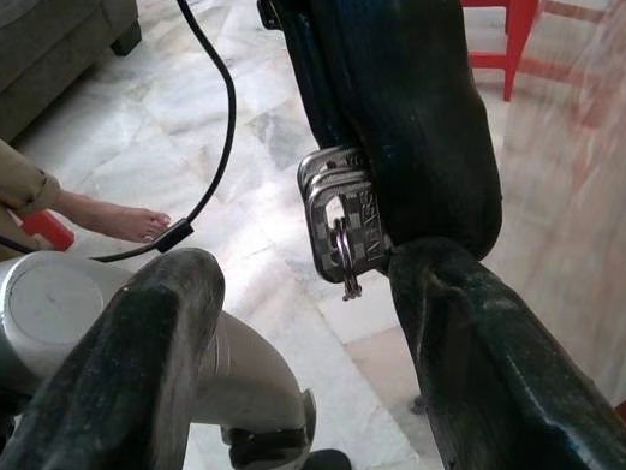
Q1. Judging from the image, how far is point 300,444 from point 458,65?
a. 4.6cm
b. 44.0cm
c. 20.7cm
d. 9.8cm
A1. b.

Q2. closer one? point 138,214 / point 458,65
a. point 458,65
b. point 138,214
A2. a.

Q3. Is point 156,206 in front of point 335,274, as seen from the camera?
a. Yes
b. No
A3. b.

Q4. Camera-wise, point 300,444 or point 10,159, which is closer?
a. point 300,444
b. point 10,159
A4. a.

